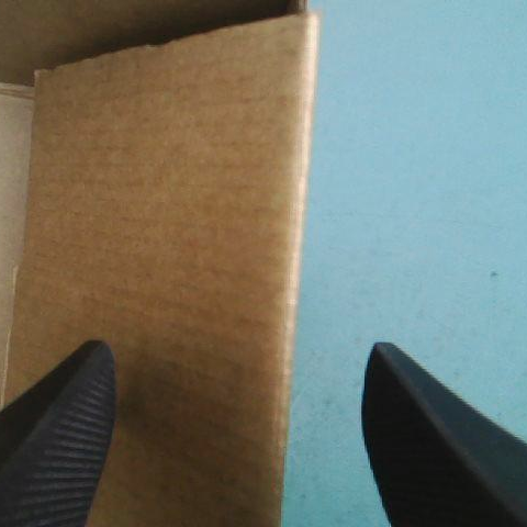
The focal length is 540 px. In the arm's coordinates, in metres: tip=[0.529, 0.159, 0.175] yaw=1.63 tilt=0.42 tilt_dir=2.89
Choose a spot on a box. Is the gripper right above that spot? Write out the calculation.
Box: pixel (115, 202)
Going straight down, the gripper lands at: (238, 380)
Gap right in the image ~ -0.030 m
Gap up in the image ~ 0.041 m
Image right, in the arm's axes = (cos(yaw), sin(yaw)) = (cos(1.63), sin(1.63)) = (-0.059, 0.998)
Image up, in the arm's axes = (-sin(yaw), cos(yaw)) = (-0.998, -0.059)
Move = gap right * image right + gap up * image up = -0.030 * (-0.059, 0.998) + 0.041 * (-0.998, -0.059) = (-0.039, -0.032) m
New position = tip + move = (0.529, 0.159) + (-0.039, -0.032) = (0.490, 0.127) m
Length of the move = sqrt((-0.039)**2 + (-0.032)**2) = 0.050 m
Lined up (within 0.02 m)? 0.050 >= 0.02, so no
